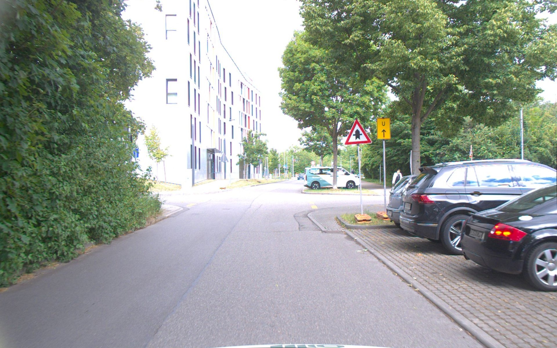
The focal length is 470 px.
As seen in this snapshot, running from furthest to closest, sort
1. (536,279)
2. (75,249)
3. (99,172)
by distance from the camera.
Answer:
1. (99,172)
2. (75,249)
3. (536,279)

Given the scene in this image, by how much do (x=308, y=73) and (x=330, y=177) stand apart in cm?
1056

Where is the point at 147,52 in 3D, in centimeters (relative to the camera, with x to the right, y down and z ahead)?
(-308, -258, 1064)

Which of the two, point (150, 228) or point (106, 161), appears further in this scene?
point (150, 228)

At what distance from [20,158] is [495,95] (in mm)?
13664

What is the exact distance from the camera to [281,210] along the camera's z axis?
65.0 feet

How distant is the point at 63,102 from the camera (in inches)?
335

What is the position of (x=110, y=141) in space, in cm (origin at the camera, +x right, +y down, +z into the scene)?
(-366, -60, 993)

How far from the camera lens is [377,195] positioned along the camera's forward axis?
2917cm

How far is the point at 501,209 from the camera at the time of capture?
22.3 feet

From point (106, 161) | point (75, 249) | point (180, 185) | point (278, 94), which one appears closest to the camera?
point (75, 249)

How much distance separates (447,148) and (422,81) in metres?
22.5

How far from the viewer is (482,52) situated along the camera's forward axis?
12134 mm

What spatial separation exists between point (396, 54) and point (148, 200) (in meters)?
7.85

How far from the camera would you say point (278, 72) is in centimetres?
3542

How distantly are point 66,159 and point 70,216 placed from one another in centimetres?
90

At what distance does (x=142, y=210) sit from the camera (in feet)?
41.7

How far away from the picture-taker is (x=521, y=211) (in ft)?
20.9

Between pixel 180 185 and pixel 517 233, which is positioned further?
pixel 180 185

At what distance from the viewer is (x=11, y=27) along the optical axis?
5.44m

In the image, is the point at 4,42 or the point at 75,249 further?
the point at 75,249

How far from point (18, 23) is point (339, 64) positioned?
11.0 m

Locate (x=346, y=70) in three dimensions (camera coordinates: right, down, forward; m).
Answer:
(2.06, -3.08, 15.07)
